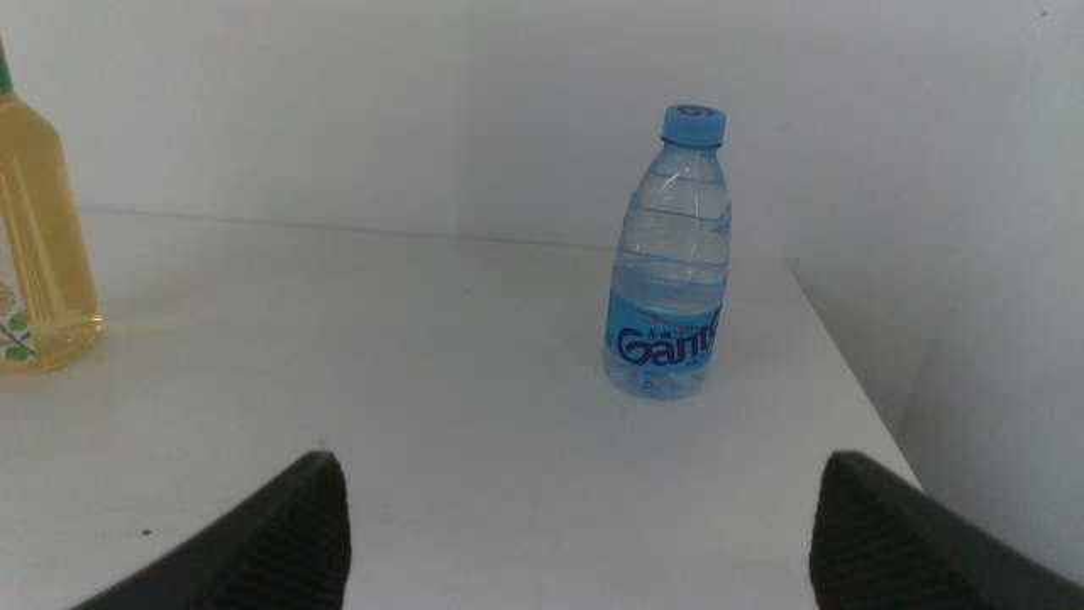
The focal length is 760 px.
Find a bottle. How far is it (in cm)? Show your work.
Pixel: (668, 280)
Opposite edges: (645, 395), (703, 107)
Apparent span = √((703 − 645)² + (395 − 107)²) = 294 px
True span ≈ 16.1 cm
Depth = focal length × true span ÷ apparent span = 760 × 16.1 ÷ 294 = 41.6 cm
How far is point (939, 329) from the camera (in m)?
0.643
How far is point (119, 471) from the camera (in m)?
0.358
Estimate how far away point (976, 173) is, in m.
0.596
